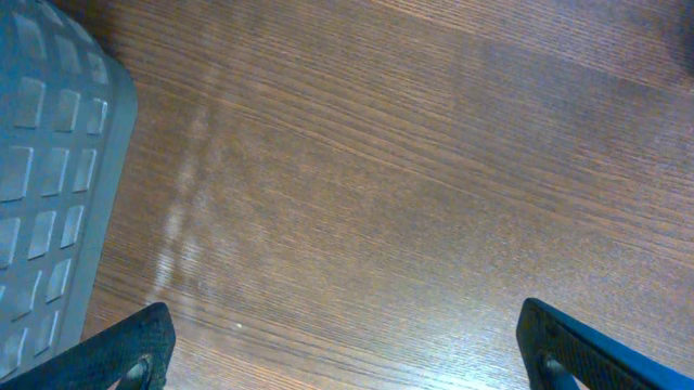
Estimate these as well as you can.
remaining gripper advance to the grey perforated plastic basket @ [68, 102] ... 11.7 cm
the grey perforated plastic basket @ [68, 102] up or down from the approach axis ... up
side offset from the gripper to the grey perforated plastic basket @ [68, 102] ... left: 14.8 cm
